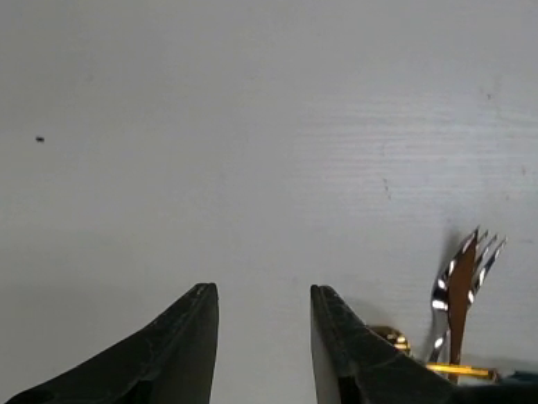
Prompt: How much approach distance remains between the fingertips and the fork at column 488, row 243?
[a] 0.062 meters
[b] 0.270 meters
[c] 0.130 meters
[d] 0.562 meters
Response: [c]

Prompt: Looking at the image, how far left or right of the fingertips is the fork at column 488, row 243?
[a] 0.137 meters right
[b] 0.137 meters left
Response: [a]

